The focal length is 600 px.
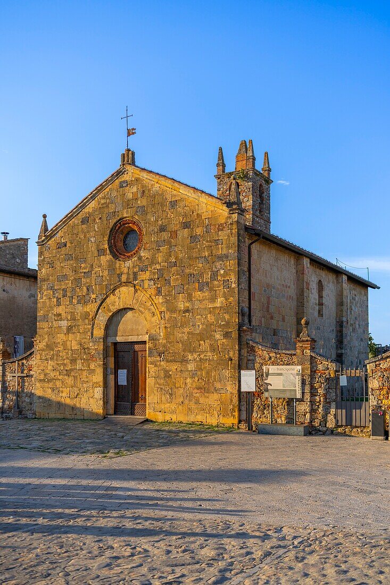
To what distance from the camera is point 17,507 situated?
8.24m

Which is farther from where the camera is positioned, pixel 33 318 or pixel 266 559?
pixel 33 318

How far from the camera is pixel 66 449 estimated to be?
1403cm

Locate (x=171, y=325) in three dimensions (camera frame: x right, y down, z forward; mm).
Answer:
(-758, 1053, 19031)

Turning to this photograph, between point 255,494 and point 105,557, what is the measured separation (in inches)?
131

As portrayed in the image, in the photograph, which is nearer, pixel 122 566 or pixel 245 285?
pixel 122 566

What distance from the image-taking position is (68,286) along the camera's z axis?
2197 cm

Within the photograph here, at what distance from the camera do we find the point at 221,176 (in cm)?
2697

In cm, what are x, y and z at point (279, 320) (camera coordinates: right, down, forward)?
(287, 95, 2052)

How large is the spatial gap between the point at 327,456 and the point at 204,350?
6696 millimetres

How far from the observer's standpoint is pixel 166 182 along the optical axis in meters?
19.6

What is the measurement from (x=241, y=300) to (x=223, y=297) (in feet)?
1.84

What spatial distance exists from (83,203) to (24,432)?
8.52m

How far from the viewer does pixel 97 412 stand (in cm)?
2047

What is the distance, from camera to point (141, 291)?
65.5ft

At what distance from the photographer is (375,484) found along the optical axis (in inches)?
372

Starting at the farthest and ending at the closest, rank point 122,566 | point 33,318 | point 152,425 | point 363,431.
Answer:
1. point 33,318
2. point 152,425
3. point 363,431
4. point 122,566

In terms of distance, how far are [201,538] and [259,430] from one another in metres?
9.80

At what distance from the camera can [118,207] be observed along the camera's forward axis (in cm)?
2097

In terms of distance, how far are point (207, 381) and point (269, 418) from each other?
7.58 ft

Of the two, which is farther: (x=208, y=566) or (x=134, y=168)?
(x=134, y=168)

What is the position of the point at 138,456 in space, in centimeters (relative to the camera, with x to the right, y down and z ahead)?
(-121, 347, 1274)

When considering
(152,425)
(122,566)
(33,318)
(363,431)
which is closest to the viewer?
(122,566)
